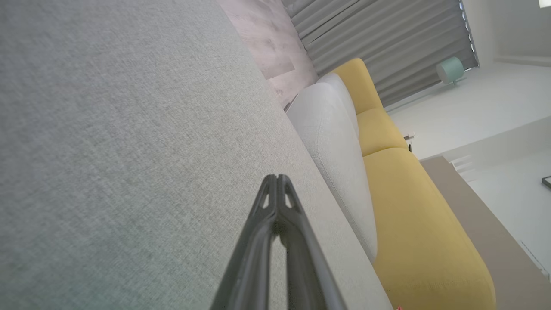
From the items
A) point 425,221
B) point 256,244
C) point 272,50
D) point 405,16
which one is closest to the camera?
point 256,244

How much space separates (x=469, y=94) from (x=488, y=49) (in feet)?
3.479

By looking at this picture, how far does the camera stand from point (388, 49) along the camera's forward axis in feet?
9.815

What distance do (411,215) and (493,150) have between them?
4.215ft

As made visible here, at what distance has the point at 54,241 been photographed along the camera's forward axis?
0.283 ft

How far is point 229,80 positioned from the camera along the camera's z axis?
0.815 ft

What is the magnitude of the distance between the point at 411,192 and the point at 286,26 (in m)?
2.478

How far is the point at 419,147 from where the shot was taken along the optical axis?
6.273ft

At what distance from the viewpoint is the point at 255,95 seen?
29.4 centimetres

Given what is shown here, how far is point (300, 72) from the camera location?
236.2 centimetres

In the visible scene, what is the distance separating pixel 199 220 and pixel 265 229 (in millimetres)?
90

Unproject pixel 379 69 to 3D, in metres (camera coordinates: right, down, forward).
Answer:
(1.571, -1.428, 3.142)

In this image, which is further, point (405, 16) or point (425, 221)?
point (405, 16)

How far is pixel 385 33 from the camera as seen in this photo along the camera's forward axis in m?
2.913

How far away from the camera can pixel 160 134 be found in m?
0.145

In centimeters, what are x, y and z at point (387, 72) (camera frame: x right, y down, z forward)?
(169.6, -137.8, 312.9)

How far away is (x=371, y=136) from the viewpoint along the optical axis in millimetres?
1865

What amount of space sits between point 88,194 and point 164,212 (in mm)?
39

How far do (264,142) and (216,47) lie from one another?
13.2 cm

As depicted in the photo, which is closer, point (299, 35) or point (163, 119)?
point (163, 119)

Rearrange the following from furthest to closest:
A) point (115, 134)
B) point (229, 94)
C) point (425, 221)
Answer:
point (425, 221) → point (229, 94) → point (115, 134)

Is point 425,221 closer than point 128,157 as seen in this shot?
No

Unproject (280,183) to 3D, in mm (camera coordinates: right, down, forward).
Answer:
(2, 9, 95)
